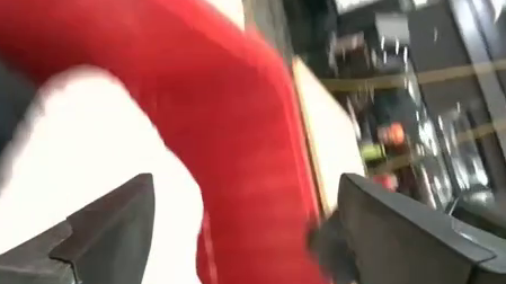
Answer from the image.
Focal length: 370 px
For the fingers to line up with the white garment located at (76, 158), the hand should shift 9.2 cm left.
The distance from the camera to the white garment located at (76, 158) is 21.6 cm.
